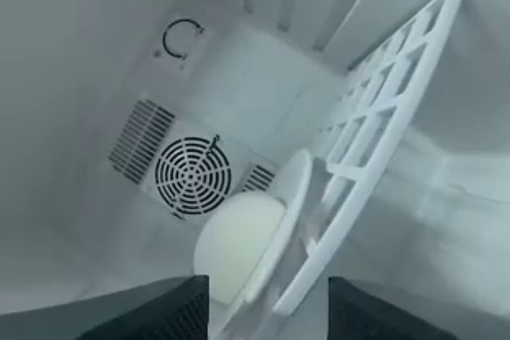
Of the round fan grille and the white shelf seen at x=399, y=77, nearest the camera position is the white shelf.
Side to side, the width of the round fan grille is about 0.083 m.
